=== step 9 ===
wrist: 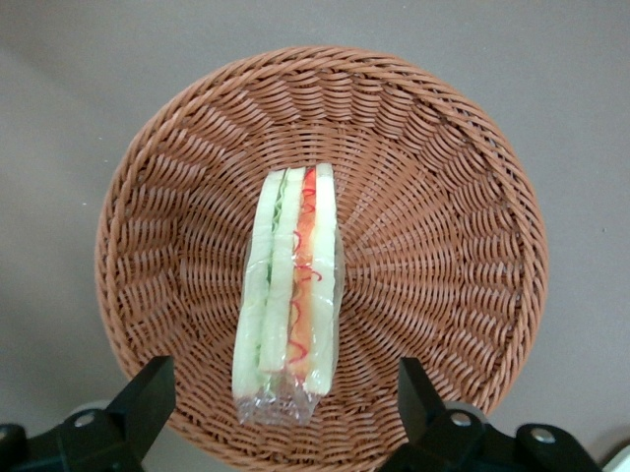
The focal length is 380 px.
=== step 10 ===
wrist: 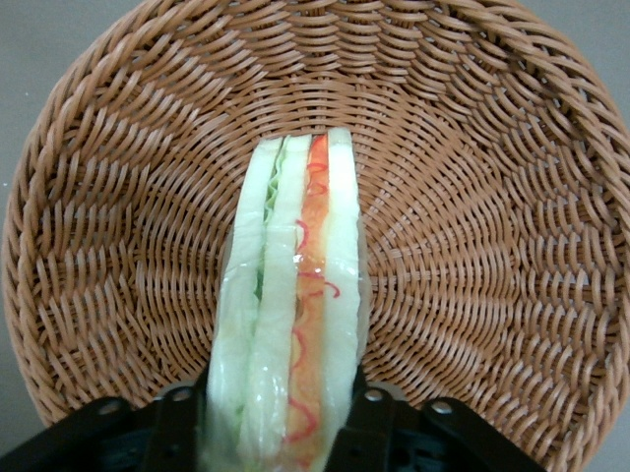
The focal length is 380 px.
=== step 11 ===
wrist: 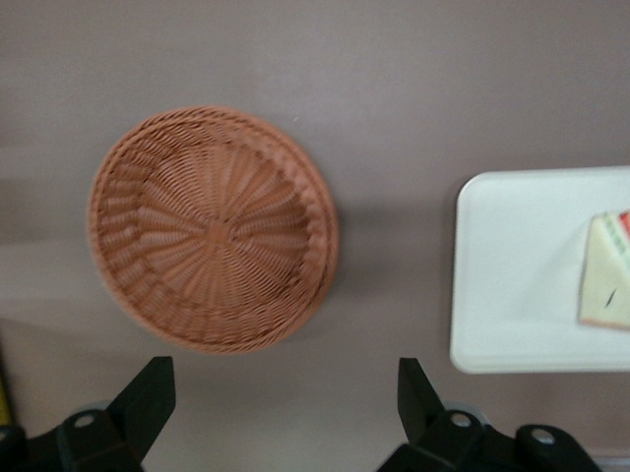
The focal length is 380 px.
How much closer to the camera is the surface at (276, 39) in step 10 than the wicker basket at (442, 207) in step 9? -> 10.0 cm
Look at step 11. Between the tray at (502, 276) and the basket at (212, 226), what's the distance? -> about 37.5 cm
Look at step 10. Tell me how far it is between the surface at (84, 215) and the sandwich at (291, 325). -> about 13.2 cm
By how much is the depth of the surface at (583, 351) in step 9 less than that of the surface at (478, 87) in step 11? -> 12.7 cm
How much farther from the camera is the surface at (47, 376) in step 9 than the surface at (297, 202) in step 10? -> 17.8 cm
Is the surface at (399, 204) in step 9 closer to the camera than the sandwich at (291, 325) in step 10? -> no
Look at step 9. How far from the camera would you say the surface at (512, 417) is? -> about 31.7 cm
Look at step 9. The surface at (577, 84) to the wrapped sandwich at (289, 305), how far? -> about 26.5 cm
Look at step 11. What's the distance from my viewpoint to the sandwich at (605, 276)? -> about 47.9 cm
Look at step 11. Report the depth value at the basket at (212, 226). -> about 48.0 cm
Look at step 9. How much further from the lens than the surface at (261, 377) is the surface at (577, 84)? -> about 9.8 cm
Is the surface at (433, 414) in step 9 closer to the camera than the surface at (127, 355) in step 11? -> yes
